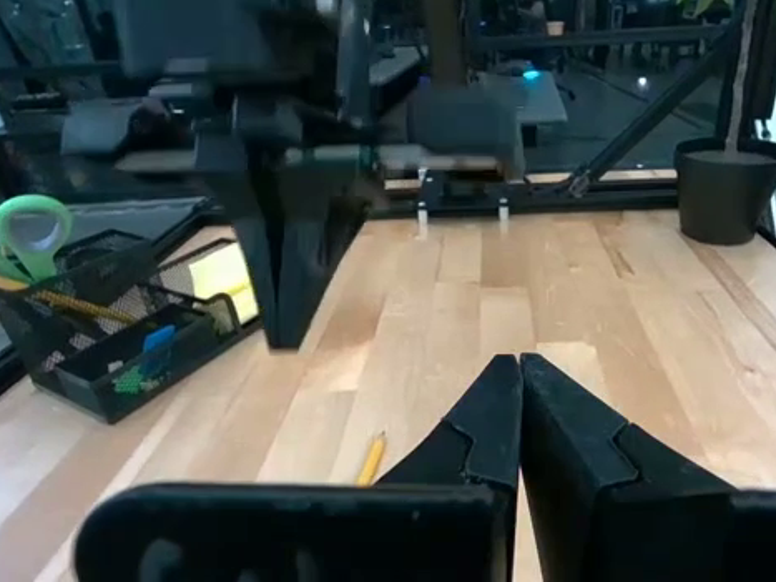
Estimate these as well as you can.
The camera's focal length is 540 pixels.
Tell me the along-axis distance from the gripper's tips to the black organizer at pixel (108, 343). Report lengths in millimetres. No need to be exact. Answer in a sentence. To be level with the black organizer at pixel (108, 343), the gripper must still advance 292 millimeters.
Tell me the sideways offset of the black organizer at pixel (108, 343) relative to the end effector. Report lengths in millimetres. No need to be exact. Answer in a sentence. Relative to the jaws, the side-to-side position of the black organizer at pixel (108, 343) is 296 millimeters to the left.
